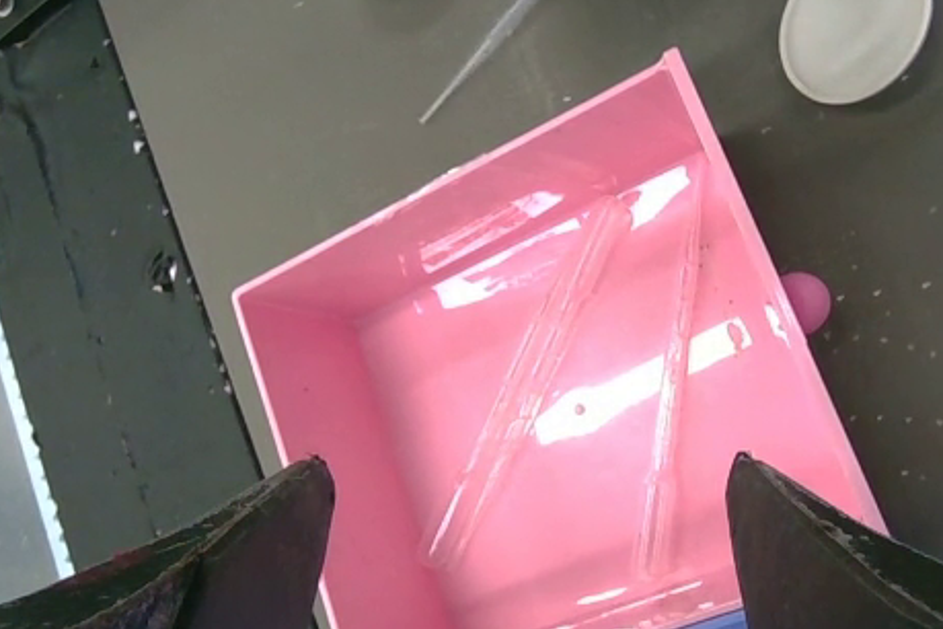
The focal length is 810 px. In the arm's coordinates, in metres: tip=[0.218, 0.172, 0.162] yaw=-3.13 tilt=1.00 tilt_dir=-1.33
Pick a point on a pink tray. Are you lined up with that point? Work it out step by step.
Pink tray: pixel (518, 305)
Where the gripper would land if lowered vertically: (667, 464)
Error right in the image ≈ -0.057 m
Error up in the image ≈ 0.060 m
Image right, in the arm's axes = (cos(yaw), sin(yaw)) = (cos(-3.13), sin(-3.13)) = (-1.000, -0.012)
Image up, in the arm's axes = (-sin(yaw), cos(yaw)) = (0.012, -1.000)
Move = error right * image right + error up * image up = -0.057 * (-1.000, -0.012) + 0.060 * (0.012, -1.000) = (0.058, -0.059) m
New position = tip + move = (0.218, 0.172) + (0.058, -0.059) = (0.276, 0.113) m
Distance to move = sqrt(0.058^2 + (-0.059)^2) = 0.083 m
Lined up (within 0.02 m)? 0.083 >= 0.02, so no
